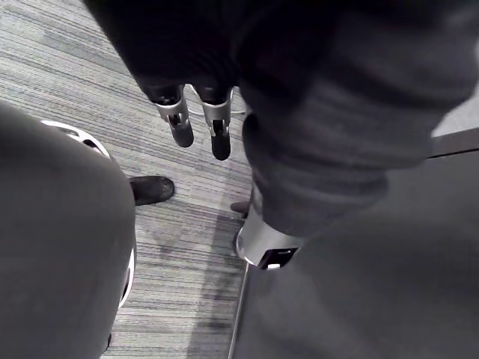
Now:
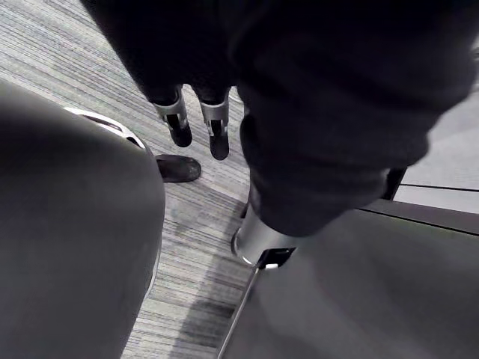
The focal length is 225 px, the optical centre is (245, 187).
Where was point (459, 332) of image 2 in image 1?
[435, 258]
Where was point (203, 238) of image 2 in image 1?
[191, 256]
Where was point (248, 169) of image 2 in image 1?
[222, 177]
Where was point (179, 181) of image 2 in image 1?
[153, 202]
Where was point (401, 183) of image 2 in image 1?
hidden
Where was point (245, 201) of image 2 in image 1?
[226, 209]
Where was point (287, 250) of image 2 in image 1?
on the gripper
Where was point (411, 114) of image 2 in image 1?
on the gripper
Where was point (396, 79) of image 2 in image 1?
on the gripper
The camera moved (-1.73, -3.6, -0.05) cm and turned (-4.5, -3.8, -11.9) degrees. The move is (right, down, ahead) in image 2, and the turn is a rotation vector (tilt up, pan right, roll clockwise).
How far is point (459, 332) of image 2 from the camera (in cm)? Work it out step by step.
In image 1: (435, 258)
Lens distortion: small
With the camera's turn undone = (435, 258) rotated by (4.5, 3.8, 11.9) degrees = (438, 282)
Parallax in y = 282 - 332 = -50 px
Pixels from centre = 282 - 187 = 95 px
Depth = (focal length × move down - pixels from centre × move ahead) / parallax = (225 × (-3.6) - 95 × (-0.05)) / (-50) = (-810 - (-4.75)) / (-50) = -805.25 / (-50) = 16.1 cm
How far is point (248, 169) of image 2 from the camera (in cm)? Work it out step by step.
In image 1: (222, 177)
Lens distortion: small
With the camera's turn undone = (222, 177) rotated by (4.5, 3.8, 11.9) degrees = (241, 156)
Parallax in y = 156 - 169 = -13 px
Pixels from centre = 156 - 187 = -31 px
Depth = (focal length × move down - pixels from centre × move ahead) / parallax = (225 × (-3.6) - (-31) × (-0.05)) / (-13) = (-810 - 1.55) / (-13) = -811.55 / (-13) = 62.4 cm
